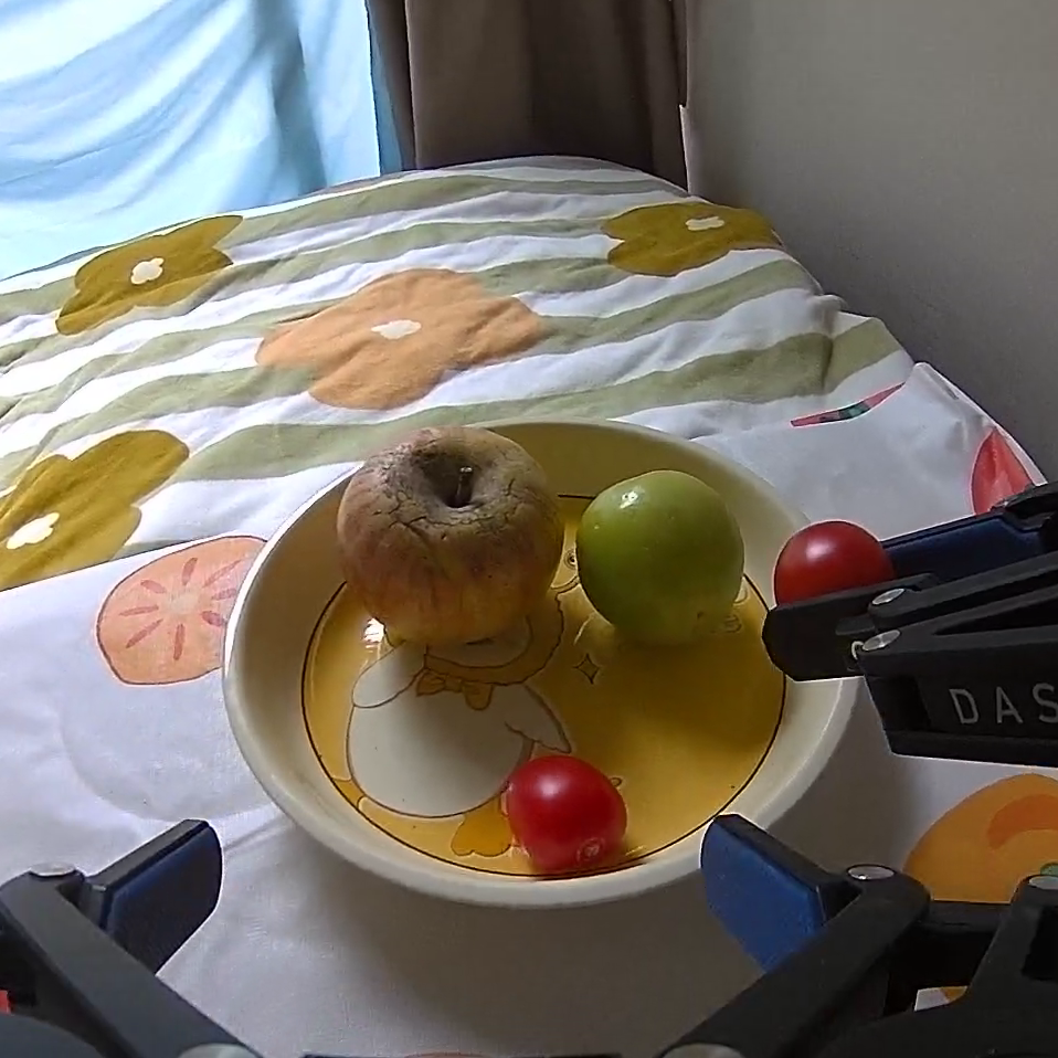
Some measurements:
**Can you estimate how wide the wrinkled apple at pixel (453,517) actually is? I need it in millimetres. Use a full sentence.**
Width-wise, the wrinkled apple at pixel (453,517) comes in at 68 millimeters.

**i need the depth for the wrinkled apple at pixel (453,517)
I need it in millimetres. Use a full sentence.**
Along the camera's viewing axis, the wrinkled apple at pixel (453,517) is 240 millimeters out.

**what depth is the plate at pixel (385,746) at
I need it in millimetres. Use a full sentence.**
Measured from the camera, the plate at pixel (385,746) is 259 millimeters away.

